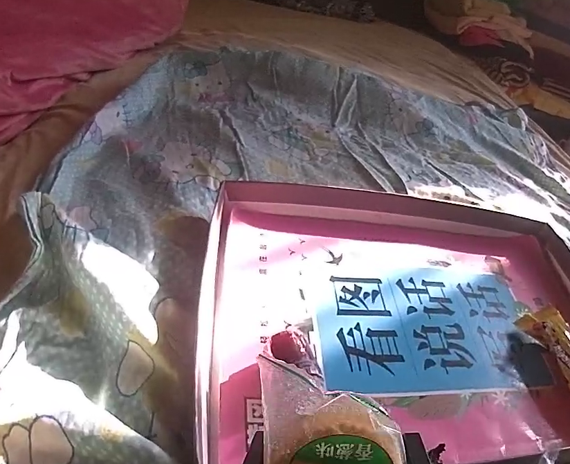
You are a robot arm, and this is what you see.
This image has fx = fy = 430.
**Estimate the distance between the camera and the spot at <86, 248>.
[A] 1062 mm [B] 651 mm [C] 244 mm [D] 399 mm**
C

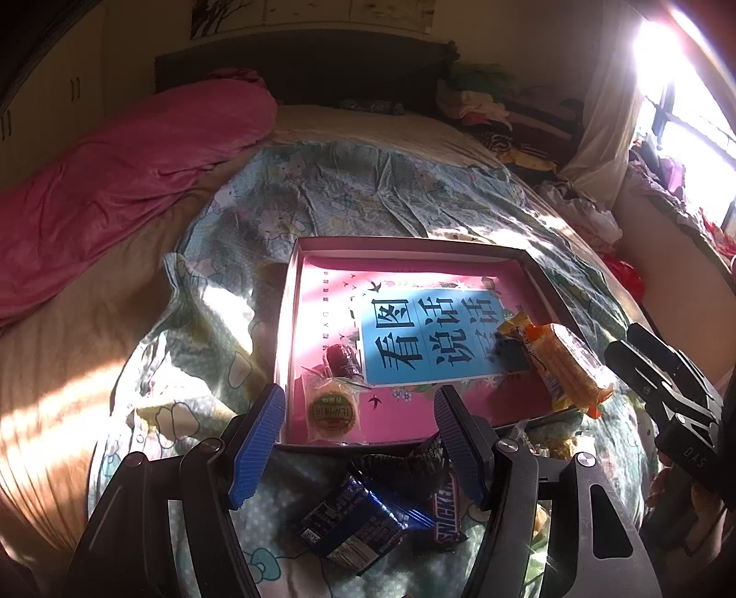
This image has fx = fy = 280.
**Estimate the distance between the camera and the spot at <455, 187>.
[A] 222 mm [B] 347 mm [C] 543 mm**
C

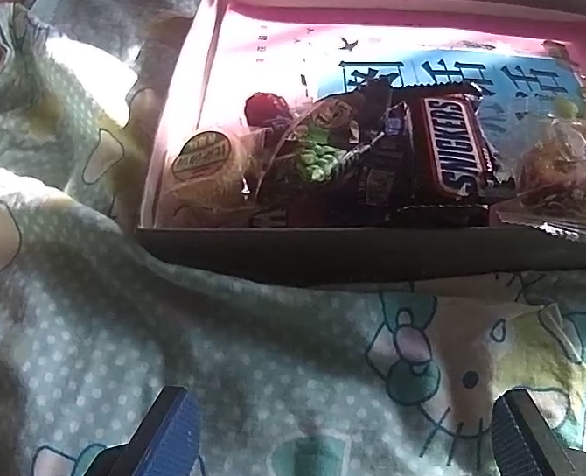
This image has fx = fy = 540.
**Estimate the distance between the camera and the spot at <554, 282>.
[A] 46 mm [B] 22 mm [C] 203 mm [D] 97 mm**
C

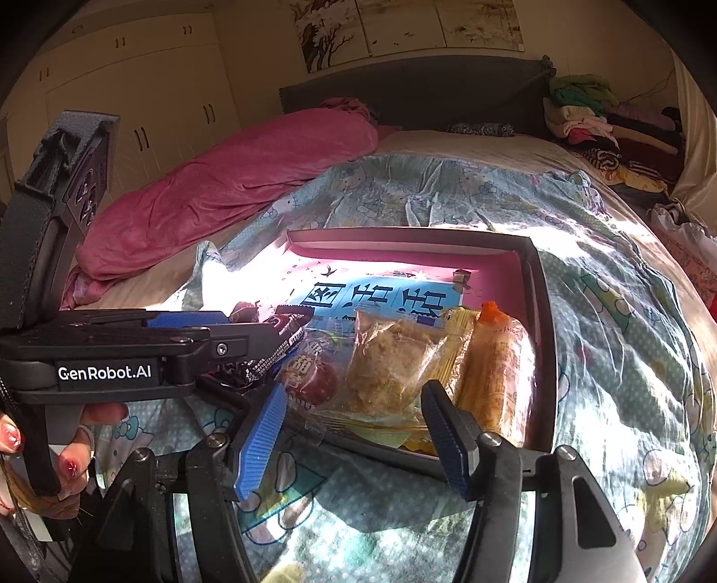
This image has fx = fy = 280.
**Estimate the distance between the camera and the spot at <539, 476>.
[A] 120 mm [B] 238 mm [C] 60 mm [D] 472 mm**
C

